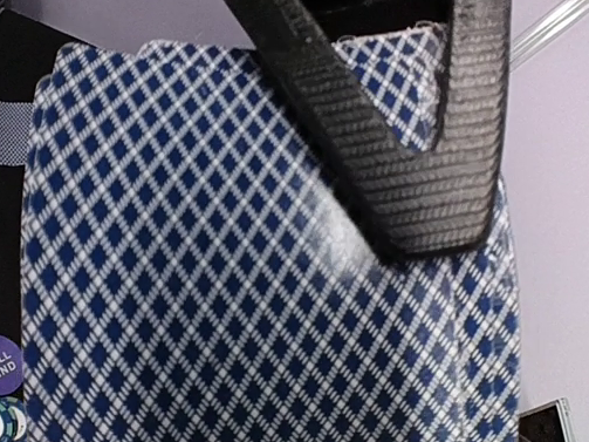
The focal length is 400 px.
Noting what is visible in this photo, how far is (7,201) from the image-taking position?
287 mm

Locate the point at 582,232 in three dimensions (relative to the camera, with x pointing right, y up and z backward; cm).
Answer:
(40.1, -1.5, -45.7)

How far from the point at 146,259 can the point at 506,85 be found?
0.056 meters

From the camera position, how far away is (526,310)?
49.1 cm

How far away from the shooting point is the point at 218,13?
51.8 cm

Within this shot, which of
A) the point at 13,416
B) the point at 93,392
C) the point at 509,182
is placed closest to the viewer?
the point at 93,392

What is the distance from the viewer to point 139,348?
0.046m

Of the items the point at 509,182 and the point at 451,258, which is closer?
the point at 451,258

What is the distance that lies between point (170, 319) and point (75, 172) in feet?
0.076

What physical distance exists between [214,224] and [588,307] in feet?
1.820

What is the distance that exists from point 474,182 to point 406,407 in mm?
32

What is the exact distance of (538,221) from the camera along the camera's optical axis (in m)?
0.516

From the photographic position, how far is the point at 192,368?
47mm

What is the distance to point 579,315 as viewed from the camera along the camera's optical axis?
0.428m

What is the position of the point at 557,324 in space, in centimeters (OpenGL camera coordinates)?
(35.8, -13.7, -44.7)

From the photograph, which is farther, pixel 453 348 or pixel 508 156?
pixel 508 156

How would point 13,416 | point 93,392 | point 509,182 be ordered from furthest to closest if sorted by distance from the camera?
point 509,182 → point 13,416 → point 93,392

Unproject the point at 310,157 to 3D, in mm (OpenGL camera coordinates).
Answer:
(2, 9, -56)

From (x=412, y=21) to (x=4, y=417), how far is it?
314 mm

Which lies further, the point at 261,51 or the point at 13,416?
the point at 13,416

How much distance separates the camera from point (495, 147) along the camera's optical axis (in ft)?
0.168

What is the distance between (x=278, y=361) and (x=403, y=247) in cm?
2.3

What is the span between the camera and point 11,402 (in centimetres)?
21.3
